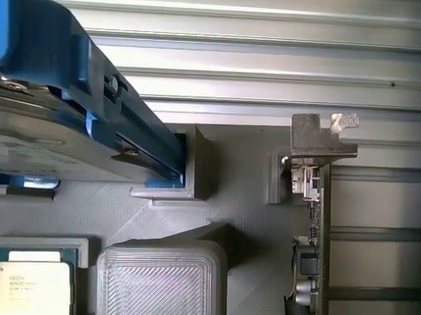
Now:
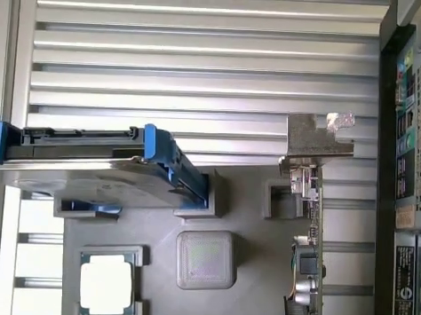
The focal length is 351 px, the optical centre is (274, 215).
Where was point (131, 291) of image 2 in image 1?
[71, 303]
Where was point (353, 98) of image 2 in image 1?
[397, 24]
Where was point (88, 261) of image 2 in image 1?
[6, 258]
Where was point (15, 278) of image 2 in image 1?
out of view
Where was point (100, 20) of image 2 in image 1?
out of view
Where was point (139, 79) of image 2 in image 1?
out of view
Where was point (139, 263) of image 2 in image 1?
[84, 264]
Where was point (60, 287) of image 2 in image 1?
out of view
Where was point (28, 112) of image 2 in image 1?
out of view
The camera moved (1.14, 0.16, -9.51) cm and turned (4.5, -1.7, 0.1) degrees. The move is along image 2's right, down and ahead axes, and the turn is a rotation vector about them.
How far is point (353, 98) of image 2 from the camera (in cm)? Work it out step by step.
In image 1: (397, 24)
Lens distortion: small
Corrected for the turn = (397, 24) rotated by (-4.5, 1.7, -0.1) degrees = (404, 56)
Parallax in x = 404 - 353 = 51 px
Pixels from centre = 404 - 274 = 130 px
Depth = (focal length * move right - pixels from centre * move ahead) / parallax = (351 * 1.14 - 130 * (-9.51)) / 51 = (400.14 - (-1236.3)) / 51 = 1636.44 / 51 = 32.1 cm
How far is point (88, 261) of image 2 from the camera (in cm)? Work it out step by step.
In image 1: (6, 258)
Lens distortion: small
Corrected for the turn = (6, 258) rotated by (-4.5, 1.7, -0.1) degrees = (19, 286)
Parallax in x = 19 - 88 = -69 px
Pixels from centre = 19 - 274 = -255 px
Depth = (focal length * move right - pixels from centre * move ahead) / parallax = (351 * 1.14 - (-255) * (-9.51)) / (-69) = (400.14 - 2425.05) / (-69) = -2024.91 / (-69) = 29.3 cm
